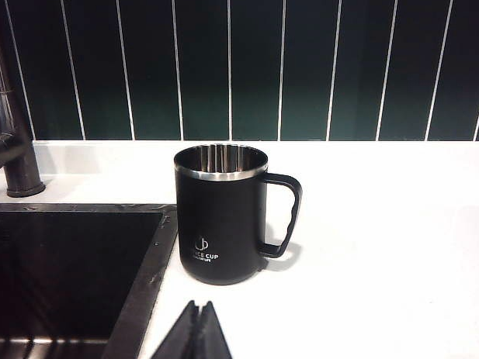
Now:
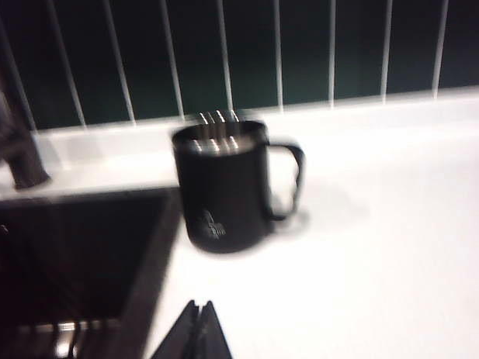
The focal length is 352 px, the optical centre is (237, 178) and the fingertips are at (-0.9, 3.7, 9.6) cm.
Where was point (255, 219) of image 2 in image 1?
[247, 247]
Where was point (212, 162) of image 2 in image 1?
[211, 185]
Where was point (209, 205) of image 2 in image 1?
[204, 228]
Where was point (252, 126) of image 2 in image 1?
[252, 154]
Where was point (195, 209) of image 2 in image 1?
[189, 232]
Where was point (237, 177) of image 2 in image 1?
[234, 203]
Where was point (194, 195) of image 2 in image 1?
[190, 217]
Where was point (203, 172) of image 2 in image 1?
[202, 195]
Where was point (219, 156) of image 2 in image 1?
[218, 180]
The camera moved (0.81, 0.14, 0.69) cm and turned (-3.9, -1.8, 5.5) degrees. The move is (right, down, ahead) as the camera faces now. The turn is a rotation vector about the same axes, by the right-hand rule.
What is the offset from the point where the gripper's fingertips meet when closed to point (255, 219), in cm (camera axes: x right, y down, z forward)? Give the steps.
In image 1: (247, 247)
Lens distortion: small
Corrected for the turn = (247, 247) rotated by (3.9, 1.8, -5.5) degrees = (263, 221)
Parallax in x = 263 − 255 = 8 px, too small to triangulate
Depth ≈ 31.1 cm
Right of the camera = (x − centre x) × depth / focal length = (255 − 237) × 31.1 / 352 = 1.6 cm
Down from the camera = (y − centre y) × depth / focal length = (219 − 178) × 31.1 / 352 = 3.6 cm
Offset = (right, down, depth) − fingertips = (1.6, 3.6, 31.1) − (-0.9, 3.7, 9.6) = (2.5, -0.1, 21.5) cm
Would the fingertips close on that exact spot? no
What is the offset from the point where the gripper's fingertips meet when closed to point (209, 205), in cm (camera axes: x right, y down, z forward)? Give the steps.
In image 1: (204, 228)
Lens distortion: small
Corrected for the turn = (204, 228) rotated by (3.9, 1.8, -5.5) degrees = (219, 206)
Parallax in x = 219 − 209 = 10 px
Pixels from centre = 219 − 237 = -18 px
Depth = (focal length × move right − pixels from centre × move ahead) / parallax = (352 × 0.81 − (-18) × 0.69) / 10 = (285.12 − (-12.42)) / 10 = 297.54 / 10 = 29.8 cm
Right of the camera = (x − centre x) × depth / focal length = (209 − 237) × 29.8 / 352 = -2.4 cm
Down from the camera = (y − centre y) × depth / focal length = (205 − 178) × 29.8 / 352 = 2.3 cm
Offset = (right, down, depth) − fingertips = (-2.4, 2.3, 29.8) − (-0.9, 3.7, 9.6) = (-1.5, -1.4, 20.2) cm
Would the fingertips close on that exact spot? no
